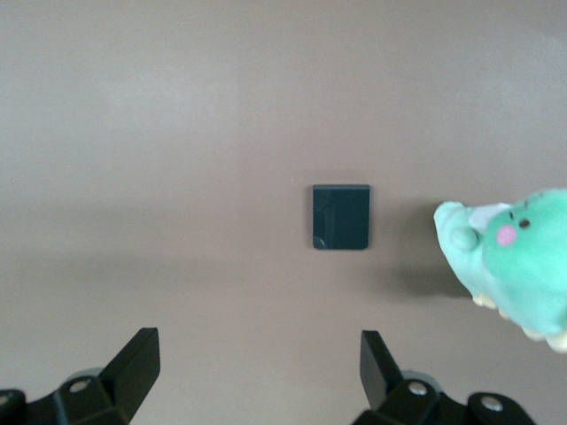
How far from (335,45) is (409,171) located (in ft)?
0.58

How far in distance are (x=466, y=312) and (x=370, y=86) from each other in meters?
0.32

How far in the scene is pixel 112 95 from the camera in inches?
17.75

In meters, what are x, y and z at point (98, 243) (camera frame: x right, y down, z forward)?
(-0.272, 0.043, 0.496)

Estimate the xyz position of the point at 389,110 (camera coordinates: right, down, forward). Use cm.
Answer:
(12.6, -12.6, 41.5)

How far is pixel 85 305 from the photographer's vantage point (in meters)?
0.52

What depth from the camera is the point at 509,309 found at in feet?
0.97

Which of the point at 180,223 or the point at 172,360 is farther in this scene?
the point at 172,360

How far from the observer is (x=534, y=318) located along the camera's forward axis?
0.906ft

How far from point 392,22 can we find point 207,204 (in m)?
0.32

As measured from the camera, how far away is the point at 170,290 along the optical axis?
1.636 ft

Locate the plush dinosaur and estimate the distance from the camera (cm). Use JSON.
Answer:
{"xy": [519, 266], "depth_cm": 27.1}

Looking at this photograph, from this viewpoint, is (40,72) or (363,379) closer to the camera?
(363,379)

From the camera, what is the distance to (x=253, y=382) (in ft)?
1.68

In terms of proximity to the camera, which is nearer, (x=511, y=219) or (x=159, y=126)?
(x=511, y=219)

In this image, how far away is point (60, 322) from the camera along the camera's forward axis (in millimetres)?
530

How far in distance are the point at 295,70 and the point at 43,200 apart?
15.80 inches

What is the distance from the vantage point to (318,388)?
0.50 metres
